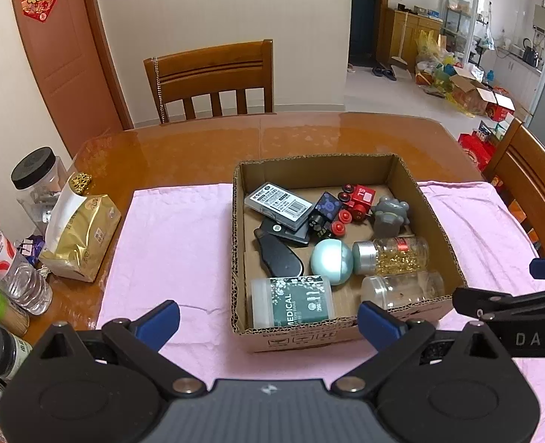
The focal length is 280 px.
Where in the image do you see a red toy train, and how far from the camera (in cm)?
[357, 201], 37.0 cm

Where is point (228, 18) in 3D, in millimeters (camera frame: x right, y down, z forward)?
(-295, -1393, 1513)

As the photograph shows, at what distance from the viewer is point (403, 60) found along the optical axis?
2.94 meters

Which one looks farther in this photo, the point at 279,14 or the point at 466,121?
the point at 466,121

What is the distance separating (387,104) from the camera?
229.7 cm

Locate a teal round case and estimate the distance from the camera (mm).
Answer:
[331,261], 310 mm

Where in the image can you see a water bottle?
(9,266)

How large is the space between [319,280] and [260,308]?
67mm

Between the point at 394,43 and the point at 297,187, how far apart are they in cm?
364.6

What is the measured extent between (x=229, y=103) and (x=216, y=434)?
2.24 meters

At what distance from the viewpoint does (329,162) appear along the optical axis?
0.40m

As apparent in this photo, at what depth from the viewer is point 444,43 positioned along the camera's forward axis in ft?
8.81

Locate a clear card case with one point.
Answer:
(279, 205)

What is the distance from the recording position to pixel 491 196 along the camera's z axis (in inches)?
16.79

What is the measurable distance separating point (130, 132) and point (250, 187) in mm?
419

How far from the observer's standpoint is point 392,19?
2.59 meters

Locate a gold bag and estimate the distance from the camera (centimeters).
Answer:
(81,233), 33.1 centimeters

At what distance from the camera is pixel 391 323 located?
100 mm

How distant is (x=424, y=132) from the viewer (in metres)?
0.58

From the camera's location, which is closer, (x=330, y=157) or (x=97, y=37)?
(x=330, y=157)

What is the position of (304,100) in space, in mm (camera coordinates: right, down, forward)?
(260, -970, 2070)

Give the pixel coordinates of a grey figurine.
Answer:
[389,216]

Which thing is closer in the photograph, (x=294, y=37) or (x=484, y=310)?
(x=484, y=310)
